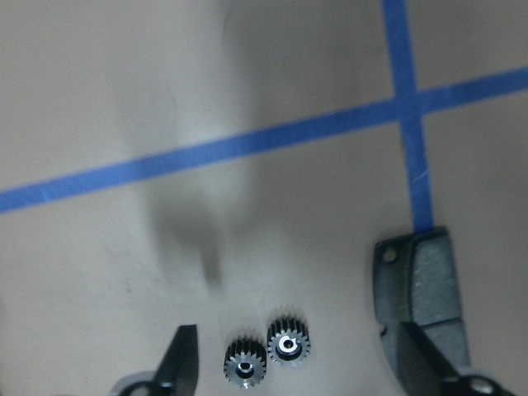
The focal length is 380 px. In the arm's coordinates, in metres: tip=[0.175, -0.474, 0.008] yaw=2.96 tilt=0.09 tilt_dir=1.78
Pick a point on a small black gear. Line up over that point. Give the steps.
Small black gear: pixel (244, 362)
Going straight down, the gripper lands at: (289, 301)
Offset right in the image ≈ -0.024 m
Offset up in the image ≈ -0.030 m
Image right, in the arm's axes = (cos(yaw), sin(yaw)) = (cos(2.96), sin(2.96)) = (-0.984, 0.181)
Image up, in the arm's axes = (-sin(yaw), cos(yaw)) = (-0.181, -0.984)
Move = offset right * image right + offset up * image up = -0.024 * (-0.984, 0.181) + (-0.030) * (-0.181, -0.984) = (0.029, 0.025) m
Target = tip + move = (0.175, -0.474) + (0.029, 0.025) = (0.204, -0.449) m
Length of the move = sqrt(0.029^2 + 0.025^2) = 0.038 m
Lined up before moving (within 0.02 m)? 0.038 >= 0.02, so no
